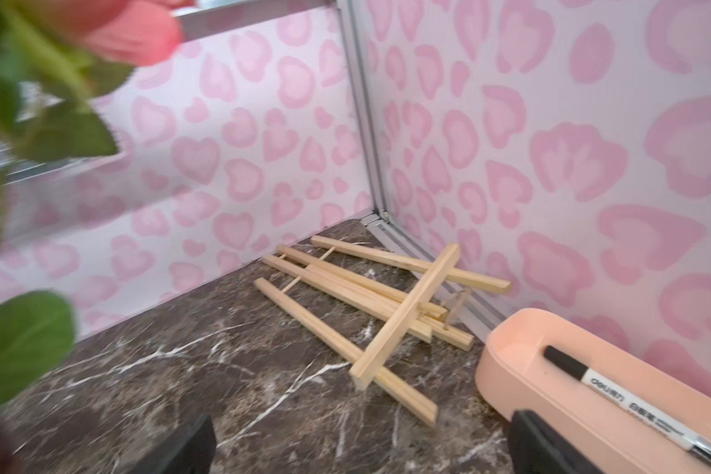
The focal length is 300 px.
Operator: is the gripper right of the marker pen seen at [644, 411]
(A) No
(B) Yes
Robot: A
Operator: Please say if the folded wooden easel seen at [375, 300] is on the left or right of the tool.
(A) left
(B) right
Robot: B
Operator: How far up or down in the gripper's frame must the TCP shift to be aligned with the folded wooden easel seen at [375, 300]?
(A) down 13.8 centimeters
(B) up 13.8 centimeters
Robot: A
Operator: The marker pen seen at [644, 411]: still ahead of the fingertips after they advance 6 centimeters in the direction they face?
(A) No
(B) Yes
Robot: B
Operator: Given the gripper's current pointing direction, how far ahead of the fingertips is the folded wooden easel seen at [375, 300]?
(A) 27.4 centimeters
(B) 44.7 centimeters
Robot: A
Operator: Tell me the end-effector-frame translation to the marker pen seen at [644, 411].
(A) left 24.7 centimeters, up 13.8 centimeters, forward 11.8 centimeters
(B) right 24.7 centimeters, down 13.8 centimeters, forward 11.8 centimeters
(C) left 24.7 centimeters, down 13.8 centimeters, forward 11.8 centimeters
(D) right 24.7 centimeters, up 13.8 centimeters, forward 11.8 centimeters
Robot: B
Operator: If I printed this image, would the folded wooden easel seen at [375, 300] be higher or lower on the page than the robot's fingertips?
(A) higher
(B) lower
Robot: A
